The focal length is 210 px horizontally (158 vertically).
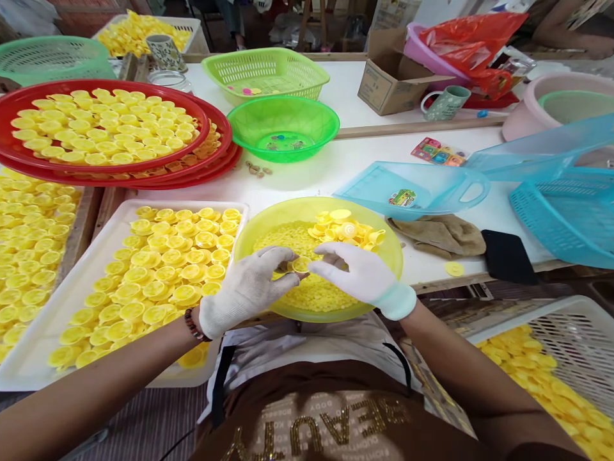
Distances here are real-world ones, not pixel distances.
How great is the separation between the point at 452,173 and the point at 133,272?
0.733 m

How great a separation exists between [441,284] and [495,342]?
499 mm

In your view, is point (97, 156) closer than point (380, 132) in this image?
Yes

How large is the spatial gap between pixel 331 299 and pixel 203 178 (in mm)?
456

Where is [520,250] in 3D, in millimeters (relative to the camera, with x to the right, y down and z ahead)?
(461, 58, 449)

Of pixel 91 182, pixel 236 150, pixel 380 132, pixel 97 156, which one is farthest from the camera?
pixel 380 132

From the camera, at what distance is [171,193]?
20.16 inches

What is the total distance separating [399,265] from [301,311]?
186mm

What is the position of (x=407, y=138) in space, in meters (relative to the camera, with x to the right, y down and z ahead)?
(0.360, -0.439, 0.736)

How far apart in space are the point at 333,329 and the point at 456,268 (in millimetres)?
313

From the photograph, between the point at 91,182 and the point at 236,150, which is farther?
the point at 236,150

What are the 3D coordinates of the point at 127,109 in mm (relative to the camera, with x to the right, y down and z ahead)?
(-371, -333, 430)

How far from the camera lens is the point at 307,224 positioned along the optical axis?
45.3 cm

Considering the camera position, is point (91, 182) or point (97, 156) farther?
point (91, 182)

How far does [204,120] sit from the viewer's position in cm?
45.0

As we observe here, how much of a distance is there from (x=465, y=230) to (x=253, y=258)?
491mm

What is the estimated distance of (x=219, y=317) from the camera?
0.234 metres

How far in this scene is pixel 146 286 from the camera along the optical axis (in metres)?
0.343

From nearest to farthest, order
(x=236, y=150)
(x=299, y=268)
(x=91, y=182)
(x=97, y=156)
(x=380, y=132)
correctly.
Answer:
1. (x=299, y=268)
2. (x=97, y=156)
3. (x=91, y=182)
4. (x=236, y=150)
5. (x=380, y=132)

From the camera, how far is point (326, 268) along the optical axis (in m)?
0.272

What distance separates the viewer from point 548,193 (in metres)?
0.443

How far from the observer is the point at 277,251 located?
27.2 centimetres

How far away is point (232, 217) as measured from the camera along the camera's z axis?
0.433 m
